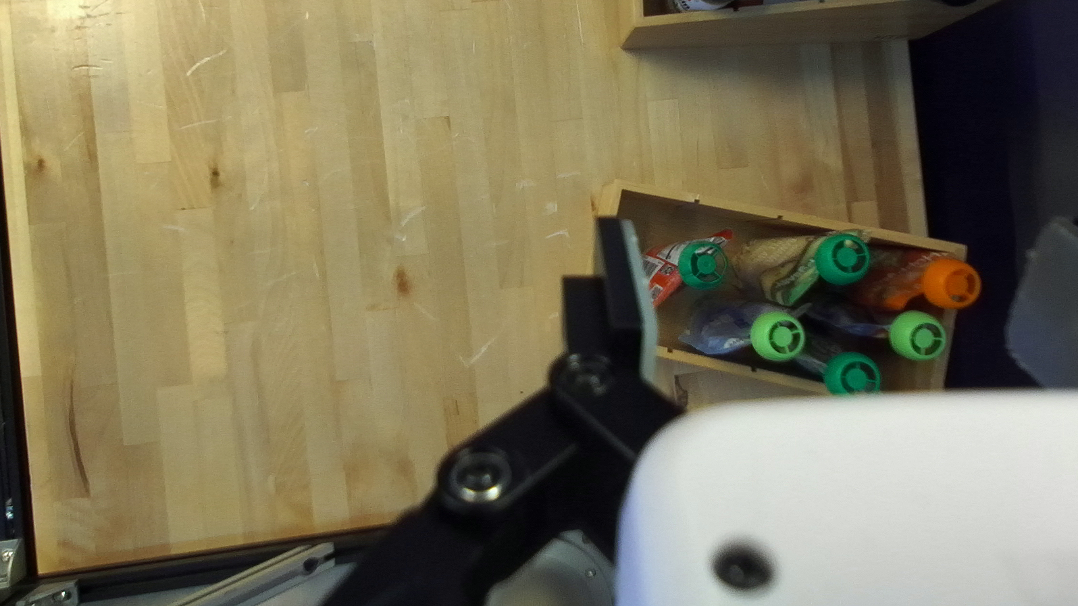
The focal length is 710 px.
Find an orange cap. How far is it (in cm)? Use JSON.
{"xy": [951, 280], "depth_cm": 45.0}
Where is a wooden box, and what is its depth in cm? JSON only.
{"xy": [676, 217], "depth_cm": 60.4}
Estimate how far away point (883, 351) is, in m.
0.591
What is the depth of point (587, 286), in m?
0.150
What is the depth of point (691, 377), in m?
0.610
